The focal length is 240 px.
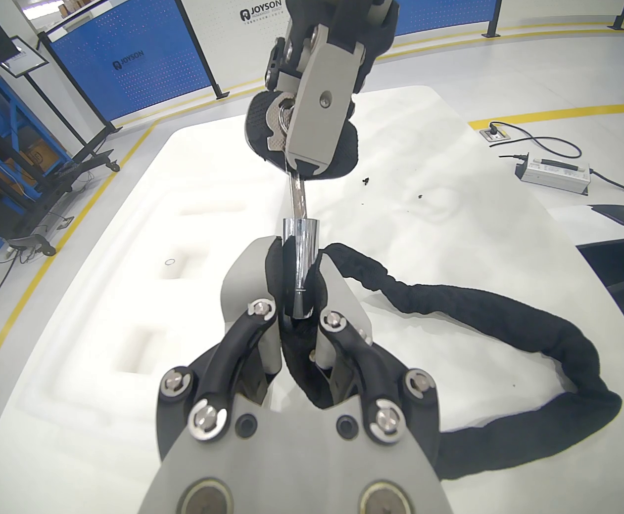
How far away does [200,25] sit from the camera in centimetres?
215.6

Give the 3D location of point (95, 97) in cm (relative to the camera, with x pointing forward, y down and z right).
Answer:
(253.5, -193.6, -260.3)

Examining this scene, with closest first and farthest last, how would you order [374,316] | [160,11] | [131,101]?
[374,316] → [160,11] → [131,101]

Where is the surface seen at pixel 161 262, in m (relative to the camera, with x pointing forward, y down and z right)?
(0.250, 0.006, -0.166)

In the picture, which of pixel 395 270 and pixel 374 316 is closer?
pixel 374 316

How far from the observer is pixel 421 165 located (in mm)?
339

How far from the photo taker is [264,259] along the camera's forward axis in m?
0.104

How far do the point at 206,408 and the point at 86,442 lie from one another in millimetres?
234

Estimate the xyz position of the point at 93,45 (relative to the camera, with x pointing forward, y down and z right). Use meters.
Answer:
(2.122, -2.243, -2.284)

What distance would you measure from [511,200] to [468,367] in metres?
0.209

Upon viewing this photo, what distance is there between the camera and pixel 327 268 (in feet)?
0.379

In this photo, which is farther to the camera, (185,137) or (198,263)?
(185,137)

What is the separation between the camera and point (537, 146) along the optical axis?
1.218 meters

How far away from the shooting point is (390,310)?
0.214 meters

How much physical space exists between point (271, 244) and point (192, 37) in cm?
329.1

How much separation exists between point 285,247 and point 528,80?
2552 mm

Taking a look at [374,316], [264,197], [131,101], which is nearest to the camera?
[374,316]

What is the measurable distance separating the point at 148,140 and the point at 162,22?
3.748ft

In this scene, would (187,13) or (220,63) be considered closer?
(187,13)

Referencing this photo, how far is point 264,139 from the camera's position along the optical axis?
0.110 metres

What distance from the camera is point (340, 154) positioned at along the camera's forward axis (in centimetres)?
11.8

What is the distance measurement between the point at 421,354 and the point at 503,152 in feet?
5.019

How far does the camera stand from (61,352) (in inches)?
7.54
